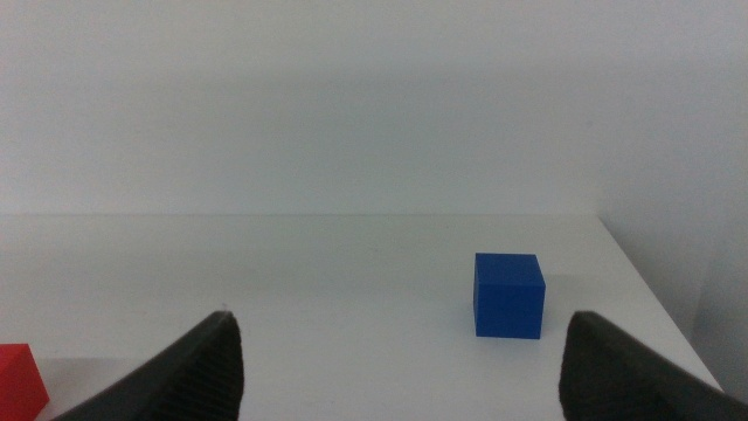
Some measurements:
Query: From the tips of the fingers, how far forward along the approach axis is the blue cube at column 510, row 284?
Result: It's 10.5in.
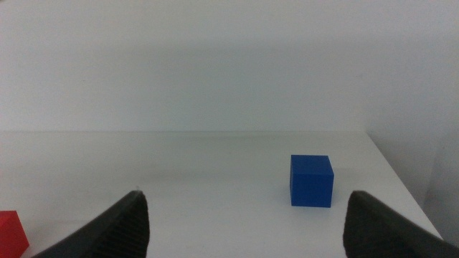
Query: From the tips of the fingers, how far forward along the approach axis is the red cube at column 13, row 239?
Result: It's 7.2in.
